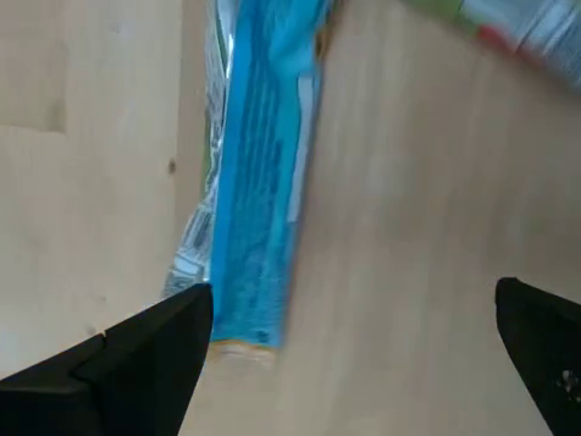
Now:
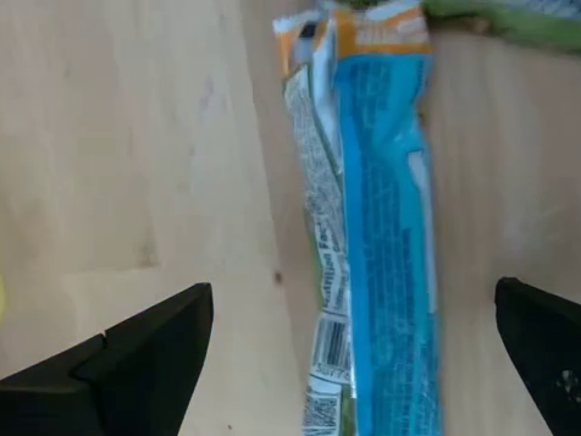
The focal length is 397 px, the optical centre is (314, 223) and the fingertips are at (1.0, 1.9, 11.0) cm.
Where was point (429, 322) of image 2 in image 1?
[286, 229]
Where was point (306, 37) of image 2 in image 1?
out of view
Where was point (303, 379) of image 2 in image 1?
[172, 256]
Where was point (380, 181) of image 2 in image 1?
[264, 88]
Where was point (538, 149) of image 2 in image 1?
[411, 106]
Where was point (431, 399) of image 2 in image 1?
[277, 295]
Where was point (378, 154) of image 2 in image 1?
[271, 65]
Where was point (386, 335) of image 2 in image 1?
[244, 230]
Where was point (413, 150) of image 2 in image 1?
[304, 76]
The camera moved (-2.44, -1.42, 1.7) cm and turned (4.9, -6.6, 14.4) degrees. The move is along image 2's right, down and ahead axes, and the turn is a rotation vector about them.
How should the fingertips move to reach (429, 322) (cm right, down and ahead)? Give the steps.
Match in image 1: (286, 229)
Lens distortion: small
Without the rotation = (286, 229) rotated by (-4.9, 6.6, -14.4) degrees = (338, 264)
Parallax in x = 338 − 429 = -91 px
Pixels from centre = 338 − 314 = 24 px
Depth = (focal length × move right − pixels from centre × move ahead) / parallax = (397 × (-2.44) − 24 × 1.7) / (-91) = (-968.68 − 40.8) / (-91) = -1009.48 / (-91) = 11.1 cm
Right of the camera = (x − centre x) × depth / focal length = (429 − 314) × 11.1 / 397 = 3.2 cm
Down from the camera = (y − centre y) × depth / focal length = (322 − 223) × 11.1 / 397 = 2.8 cm
Offset = (right, down, depth) − fingertips = (3.2, 2.8, 11.1) − (1.0, 1.9, 11.0) = (2.2, 0.9, 0.1) cm
Would closing now pinch that exact spot? maybe
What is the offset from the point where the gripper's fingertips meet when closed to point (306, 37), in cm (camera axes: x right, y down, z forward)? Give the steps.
Match in image 1: out of view, so can't triangulate
Estimated depth ≈ 9.2 cm
Right of the camera = (x − centre x) × depth / focal length = (306 − 314) × 9.2 / 397 = -0.2 cm
Down from the camera = (y − centre y) × depth / focal length = (37 − 223) × 9.2 / 397 = -4.3 cm
Offset = (right, down, depth) − fingertips = (-0.2, -4.3, 9.2) − (1.0, 1.9, 11.0) = (-1.2, -6.2, -1.8) cm
Would closing now pinch that exact spot? no
